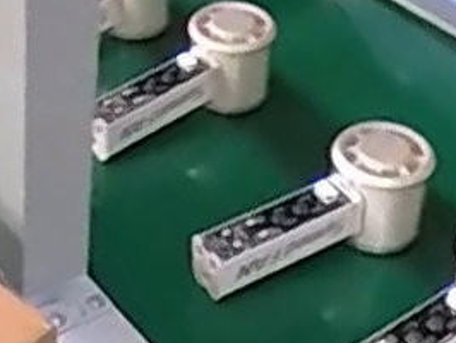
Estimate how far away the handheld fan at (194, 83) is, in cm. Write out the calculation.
Edges: (96, 104), (273, 41)
Physical span ≈ 12.6 cm
Span in the image = √((273 - 96)² + (104 - 41)²) = 188 px
Focal length ≈ 1090 px
Depth = focal length · physical span / span in the image = 1090 · 12.6 / 188 = 73.1 cm
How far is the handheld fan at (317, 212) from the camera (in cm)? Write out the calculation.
Edges: (211, 298), (431, 143)
Physical span ≈ 15.3 cm
Span in the image = √((431 - 211)² + (298 - 143)²) = 269 px
Depth = focal length · physical span / span in the image = 1090 · 15.3 / 269 = 62.0 cm
